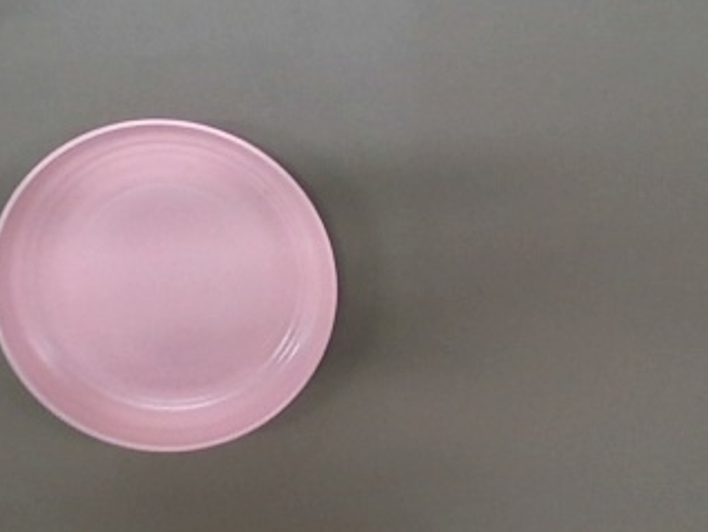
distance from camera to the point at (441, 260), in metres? 0.526 metres.
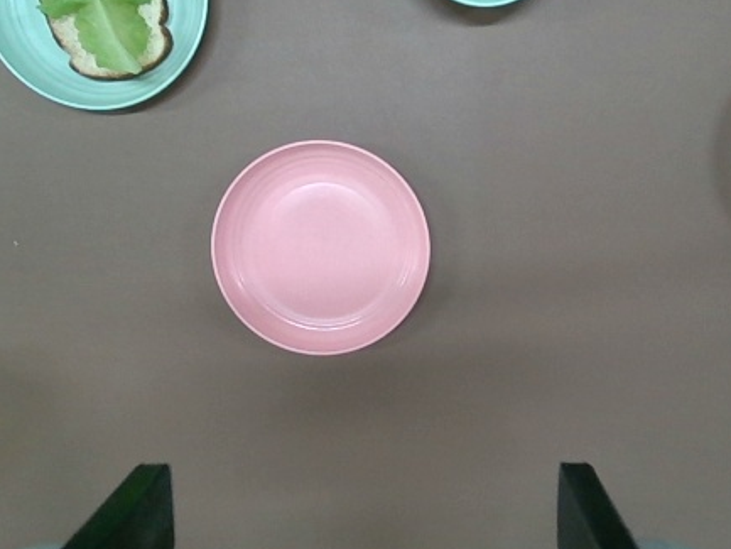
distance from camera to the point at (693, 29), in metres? 0.564 metres.
